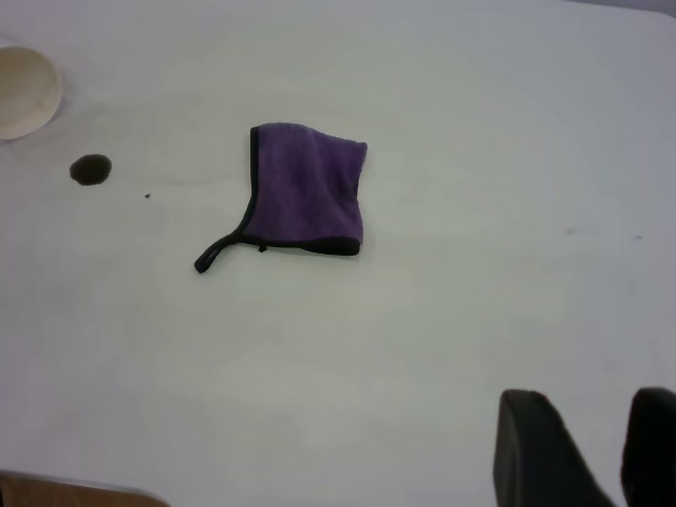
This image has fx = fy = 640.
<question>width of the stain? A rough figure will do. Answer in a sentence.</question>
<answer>The real width of the stain is roughly 0.04 meters.</answer>
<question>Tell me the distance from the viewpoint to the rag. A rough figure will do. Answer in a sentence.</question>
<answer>The camera depth at the rag is 0.57 meters.</answer>
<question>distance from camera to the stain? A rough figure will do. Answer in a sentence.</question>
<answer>Along the camera's viewing axis, the stain is 0.59 meters out.</answer>
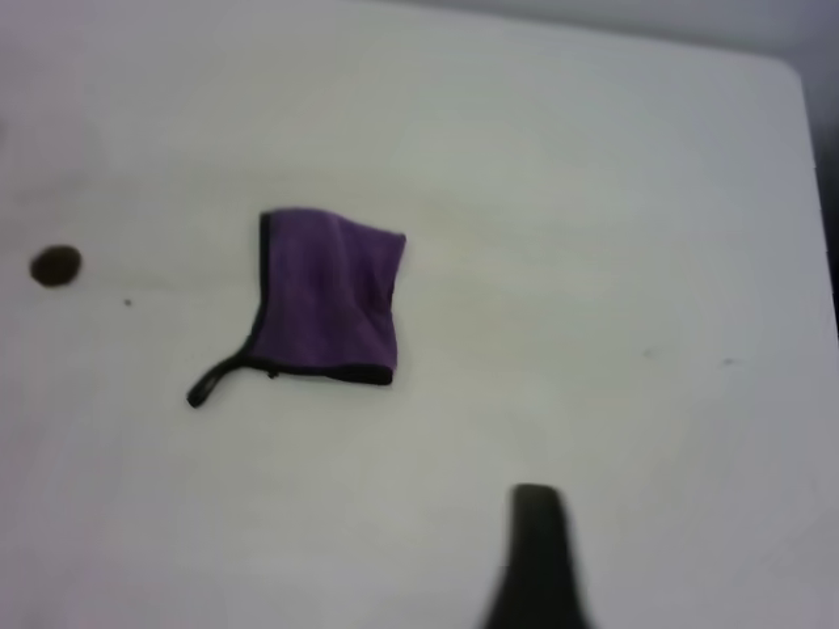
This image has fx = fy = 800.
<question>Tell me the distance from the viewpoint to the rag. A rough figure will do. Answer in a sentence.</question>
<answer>The camera depth at the rag is 0.57 meters.</answer>
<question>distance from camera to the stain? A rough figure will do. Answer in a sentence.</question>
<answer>Along the camera's viewing axis, the stain is 0.58 meters out.</answer>
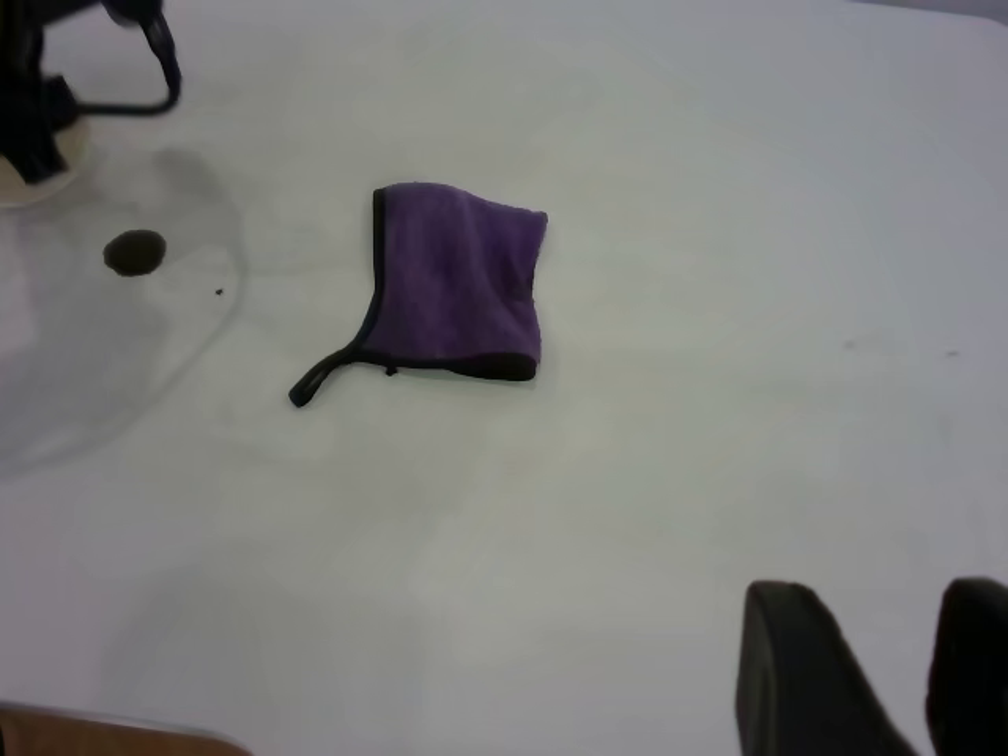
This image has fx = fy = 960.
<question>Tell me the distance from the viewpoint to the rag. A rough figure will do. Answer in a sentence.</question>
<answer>The camera depth at the rag is 0.57 meters.</answer>
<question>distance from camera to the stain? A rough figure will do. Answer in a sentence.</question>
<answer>Along the camera's viewing axis, the stain is 0.59 meters out.</answer>
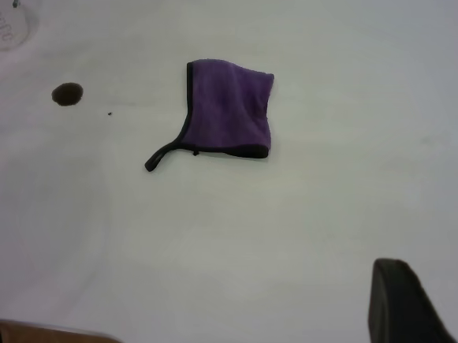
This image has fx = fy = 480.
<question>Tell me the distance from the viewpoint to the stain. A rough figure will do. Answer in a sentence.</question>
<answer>The camera depth at the stain is 0.59 meters.</answer>
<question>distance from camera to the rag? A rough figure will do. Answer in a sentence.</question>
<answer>Along the camera's viewing axis, the rag is 0.57 meters out.</answer>
